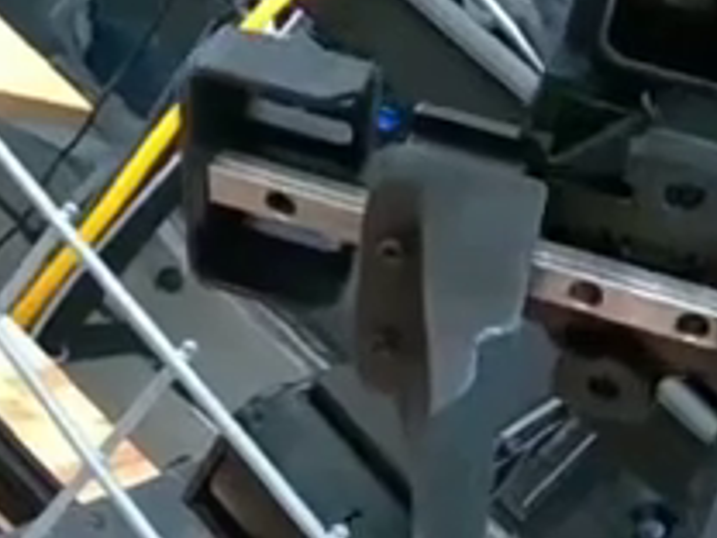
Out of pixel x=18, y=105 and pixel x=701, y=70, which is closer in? Pixel x=701, y=70.
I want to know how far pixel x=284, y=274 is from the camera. 23.7 cm.
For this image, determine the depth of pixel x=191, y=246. The depth is 23.5 cm.
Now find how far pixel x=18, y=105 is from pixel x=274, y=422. Around 69.2 cm.
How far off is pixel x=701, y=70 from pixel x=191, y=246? Estimated: 10.5 cm.
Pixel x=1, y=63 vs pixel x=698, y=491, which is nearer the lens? That would be pixel x=698, y=491.
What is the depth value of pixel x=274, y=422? 38.0 cm, roughly.
